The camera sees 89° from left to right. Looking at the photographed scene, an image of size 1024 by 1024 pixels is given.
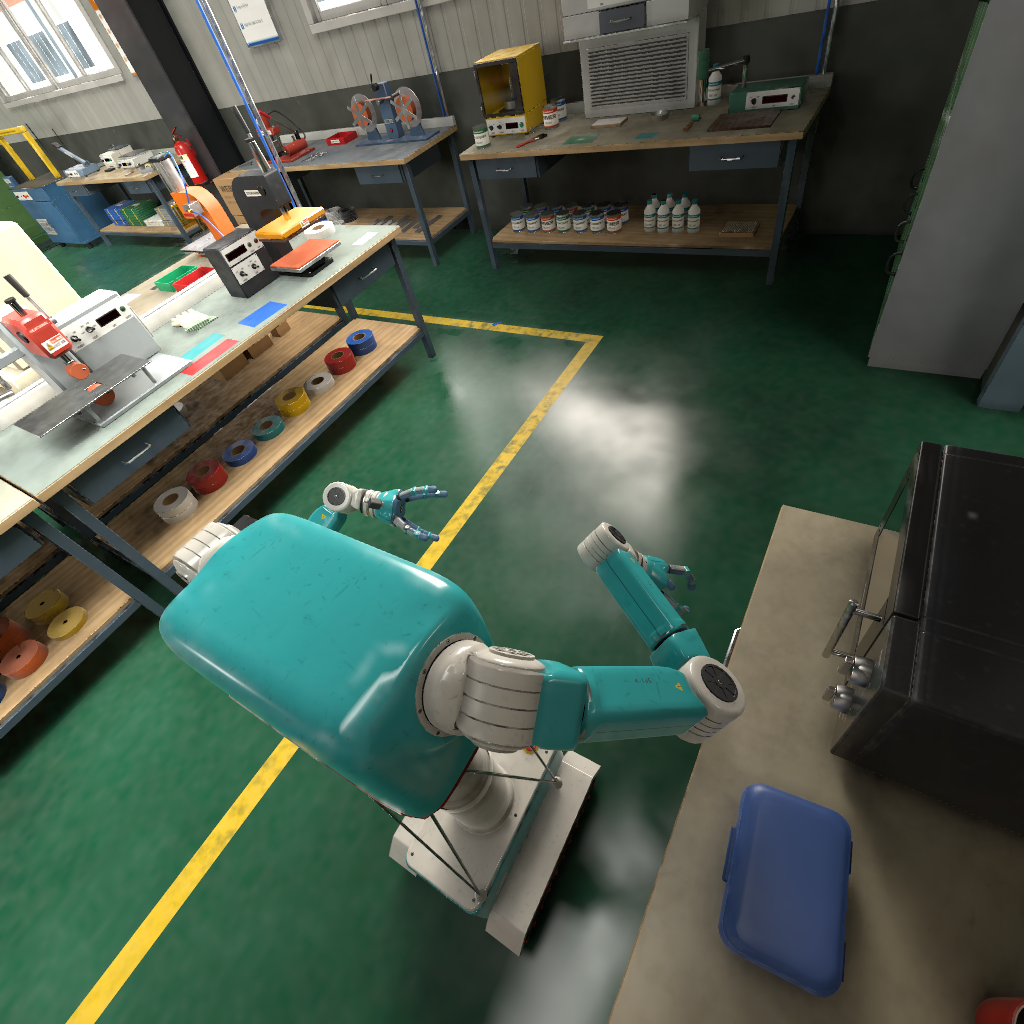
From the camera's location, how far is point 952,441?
2.139m

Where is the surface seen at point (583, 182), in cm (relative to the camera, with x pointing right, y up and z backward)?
(54.2, 249.7, -395.1)

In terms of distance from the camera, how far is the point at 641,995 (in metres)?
0.689

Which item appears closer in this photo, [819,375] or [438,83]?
[819,375]

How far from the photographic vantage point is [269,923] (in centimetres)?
152.4

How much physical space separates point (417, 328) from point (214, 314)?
3.719 feet

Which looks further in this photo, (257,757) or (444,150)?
(444,150)

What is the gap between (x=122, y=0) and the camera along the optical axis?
442.1 cm

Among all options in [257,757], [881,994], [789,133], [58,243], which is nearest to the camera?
[881,994]

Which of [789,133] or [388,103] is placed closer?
[789,133]

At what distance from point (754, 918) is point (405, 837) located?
1100mm

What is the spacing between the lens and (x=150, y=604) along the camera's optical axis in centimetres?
227.6

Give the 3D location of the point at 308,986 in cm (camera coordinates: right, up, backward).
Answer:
(-55.0, -128.3, -141.0)

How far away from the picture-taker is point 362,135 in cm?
453.2

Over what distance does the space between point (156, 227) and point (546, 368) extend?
20.028 feet

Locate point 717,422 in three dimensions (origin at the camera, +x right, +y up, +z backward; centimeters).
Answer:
(98.1, 42.7, -248.9)

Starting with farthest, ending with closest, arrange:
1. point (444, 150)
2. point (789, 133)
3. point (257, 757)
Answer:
point (444, 150)
point (789, 133)
point (257, 757)

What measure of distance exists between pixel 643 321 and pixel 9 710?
3518 millimetres

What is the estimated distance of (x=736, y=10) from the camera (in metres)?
2.873

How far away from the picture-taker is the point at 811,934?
25.16 inches

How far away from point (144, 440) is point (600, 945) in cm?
231.3

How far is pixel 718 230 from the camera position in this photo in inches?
129.42

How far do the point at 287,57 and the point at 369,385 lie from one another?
3602 millimetres
